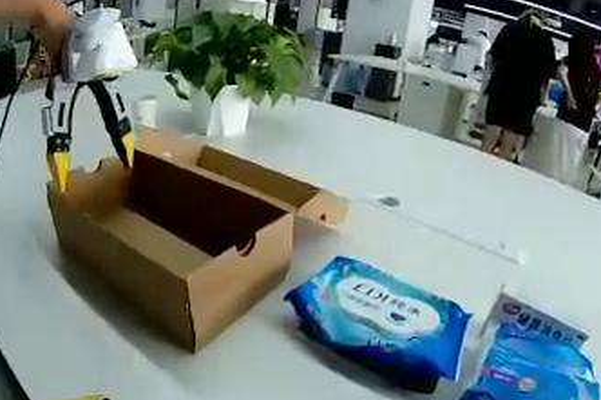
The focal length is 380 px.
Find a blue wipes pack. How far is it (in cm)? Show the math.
Position in the image: (402, 332)
Edges: (296, 286), (459, 358)
Span in the image = sqrt((459 - 296)^2 + (358 - 286)^2) = 178 px
Physical span: about 16.8 cm
Distance from the camera = focal length * physical span / span in the image = 380 * 16.8 / 178 = 35.9 cm
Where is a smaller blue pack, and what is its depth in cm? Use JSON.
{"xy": [531, 370], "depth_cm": 28.5}
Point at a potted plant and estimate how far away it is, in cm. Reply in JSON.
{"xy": [232, 60], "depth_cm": 74.7}
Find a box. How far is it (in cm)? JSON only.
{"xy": [189, 243], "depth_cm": 47.9}
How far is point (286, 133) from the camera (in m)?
0.963
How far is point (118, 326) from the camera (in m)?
0.341
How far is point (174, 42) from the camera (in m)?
0.722
